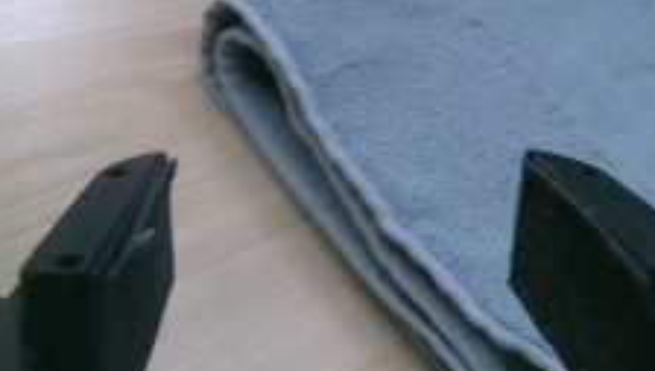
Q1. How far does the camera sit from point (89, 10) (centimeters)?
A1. 23.2 centimeters.

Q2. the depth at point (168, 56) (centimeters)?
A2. 23.0 centimeters.

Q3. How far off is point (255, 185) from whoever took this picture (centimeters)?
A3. 20.5 centimeters.

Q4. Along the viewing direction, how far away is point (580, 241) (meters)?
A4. 0.086 meters.

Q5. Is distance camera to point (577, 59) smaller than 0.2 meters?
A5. No.

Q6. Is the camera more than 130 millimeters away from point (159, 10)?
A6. Yes.

